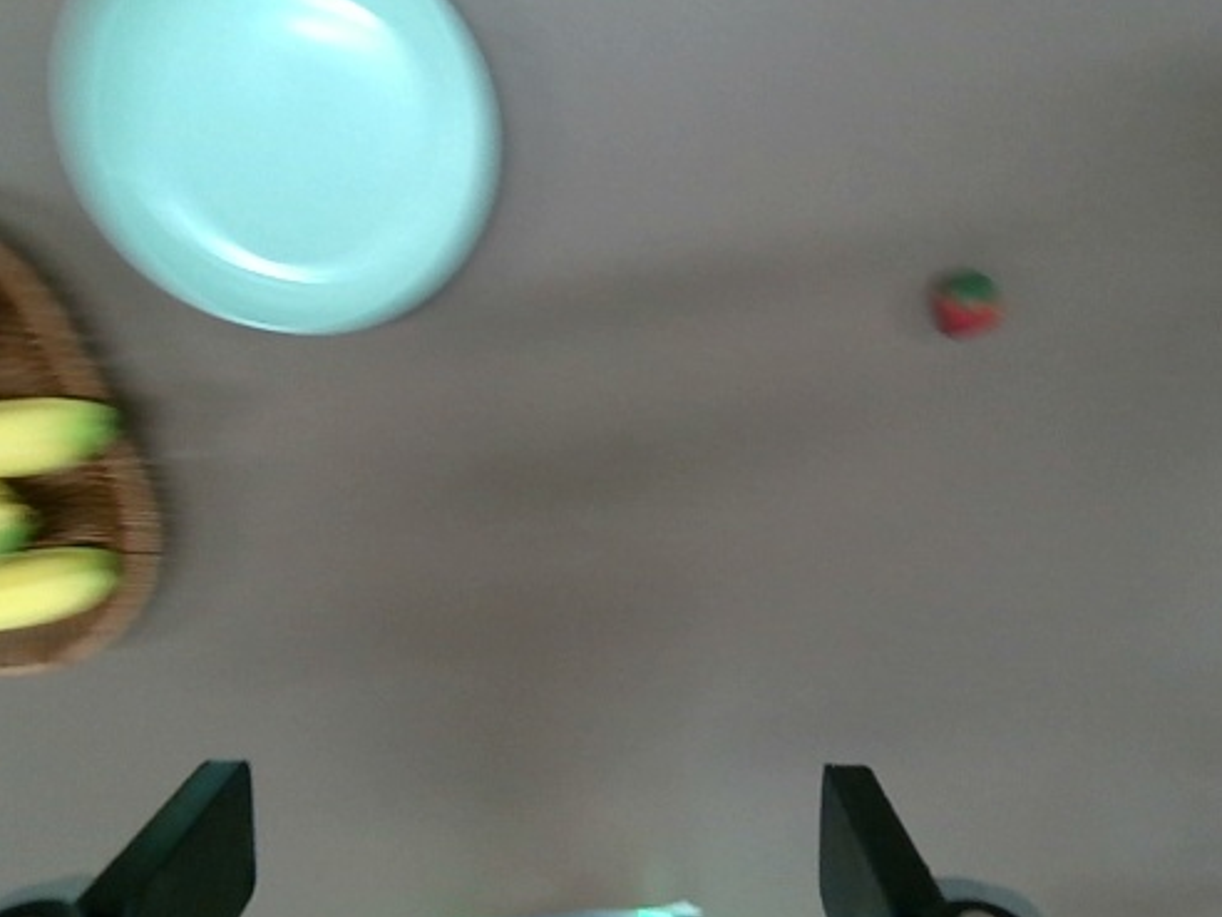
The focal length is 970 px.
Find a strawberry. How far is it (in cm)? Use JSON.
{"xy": [964, 301], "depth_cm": 50.3}
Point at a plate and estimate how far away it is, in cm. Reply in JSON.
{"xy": [274, 113], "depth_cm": 47.5}
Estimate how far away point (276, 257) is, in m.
0.498
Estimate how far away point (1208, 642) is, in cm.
58.0
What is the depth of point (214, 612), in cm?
57.7
